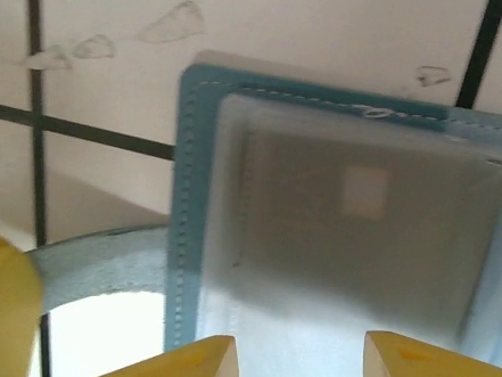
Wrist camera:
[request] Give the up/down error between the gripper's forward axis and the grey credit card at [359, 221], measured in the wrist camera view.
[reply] up by 2.1 cm
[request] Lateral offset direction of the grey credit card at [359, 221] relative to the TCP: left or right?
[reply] right
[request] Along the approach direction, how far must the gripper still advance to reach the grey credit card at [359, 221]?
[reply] around 2.0 cm
